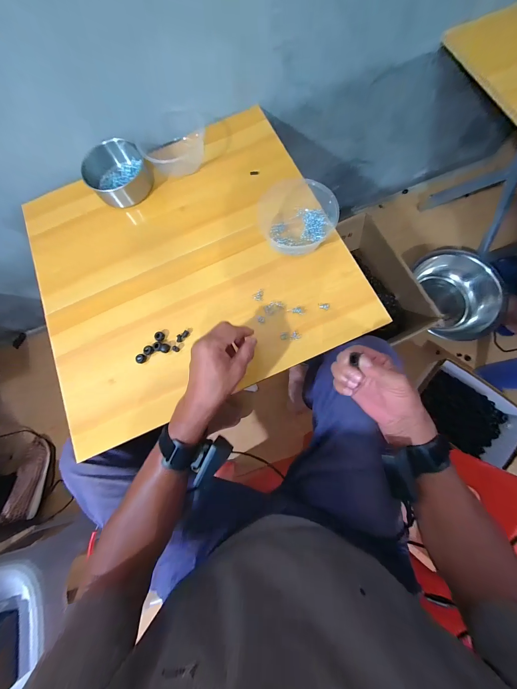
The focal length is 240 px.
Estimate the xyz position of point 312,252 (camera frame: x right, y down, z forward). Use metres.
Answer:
(0.100, -0.172, 0.453)

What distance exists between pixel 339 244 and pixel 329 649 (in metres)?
0.51

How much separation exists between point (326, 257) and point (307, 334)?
14.9 cm

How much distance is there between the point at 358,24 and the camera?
0.52 meters

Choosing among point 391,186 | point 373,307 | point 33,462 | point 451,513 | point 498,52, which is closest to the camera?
point 451,513

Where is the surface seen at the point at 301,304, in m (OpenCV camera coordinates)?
(0.078, -0.072, 0.440)

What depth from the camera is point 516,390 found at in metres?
0.82

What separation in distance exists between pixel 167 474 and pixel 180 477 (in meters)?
0.02

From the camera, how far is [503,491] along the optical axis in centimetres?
42.5

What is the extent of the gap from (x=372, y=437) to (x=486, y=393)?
69.1cm

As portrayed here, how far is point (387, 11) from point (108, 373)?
3.106 ft

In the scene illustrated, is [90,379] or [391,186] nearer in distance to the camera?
[90,379]

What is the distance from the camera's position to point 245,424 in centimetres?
84.1

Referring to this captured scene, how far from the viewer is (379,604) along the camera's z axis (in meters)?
0.24

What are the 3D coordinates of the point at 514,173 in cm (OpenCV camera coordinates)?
(68.6, -45.6, 65.1)

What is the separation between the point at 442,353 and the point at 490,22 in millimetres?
803

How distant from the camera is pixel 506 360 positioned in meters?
0.81

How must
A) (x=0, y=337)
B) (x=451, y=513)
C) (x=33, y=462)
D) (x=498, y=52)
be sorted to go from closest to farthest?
(x=451, y=513) < (x=498, y=52) < (x=33, y=462) < (x=0, y=337)

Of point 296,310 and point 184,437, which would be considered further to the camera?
point 296,310

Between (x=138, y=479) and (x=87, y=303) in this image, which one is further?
(x=87, y=303)

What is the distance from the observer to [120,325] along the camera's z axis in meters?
0.44

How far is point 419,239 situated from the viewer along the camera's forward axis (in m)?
1.04

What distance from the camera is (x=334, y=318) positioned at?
433 mm
